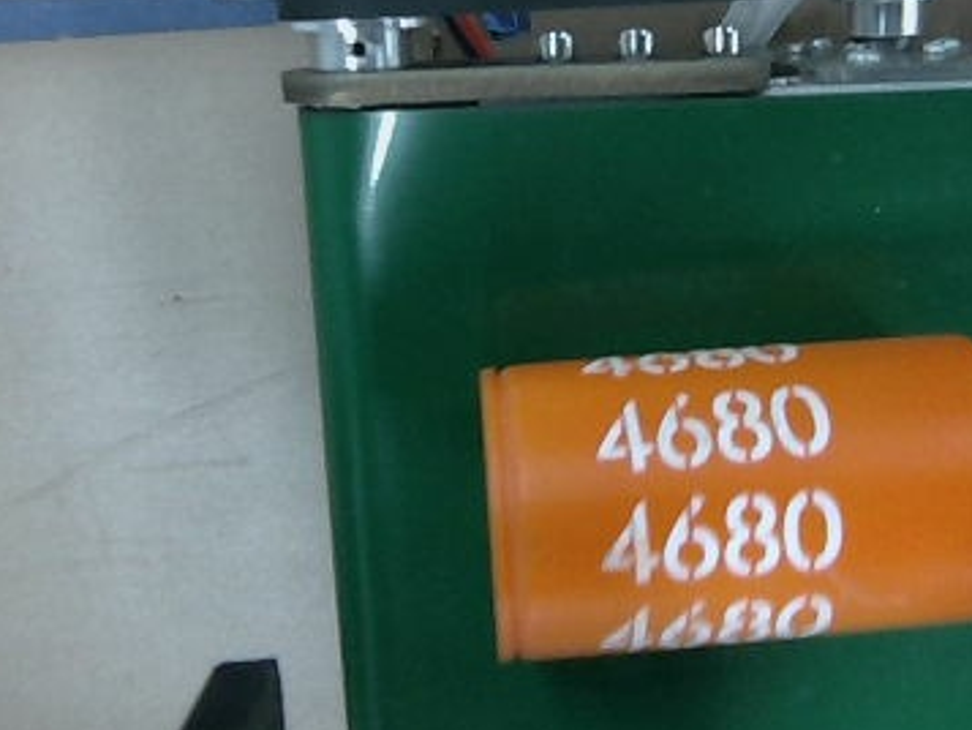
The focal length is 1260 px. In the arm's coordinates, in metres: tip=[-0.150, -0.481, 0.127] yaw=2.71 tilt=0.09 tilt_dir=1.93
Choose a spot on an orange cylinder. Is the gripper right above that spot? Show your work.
Orange cylinder: at (750, 494)
Where the gripper would land: (634, 588)
Error right in the picture ≈ 0.018 m
Error up in the picture ≈ 0.014 m
Picture right, in the arm's axes = (cos(yaw), sin(yaw)) = (cos(2.71), sin(2.71)) = (-0.908, 0.418)
Picture up, in the arm's axes = (-sin(yaw), cos(yaw)) = (-0.418, -0.908)
Move = error right × picture right + error up × picture up = 0.018 × (-0.908, 0.418) + 0.014 × (-0.418, -0.908) = (-0.022, -0.005) m
New position = tip + move = (-0.150, -0.481) + (-0.022, -0.005) = (-0.172, -0.486) m
Distance to move = √((-0.022)² + (-0.005)²) = 0.023 m
Lined up (within 0.02 m)? 0.023 ≥ 0.02, so no
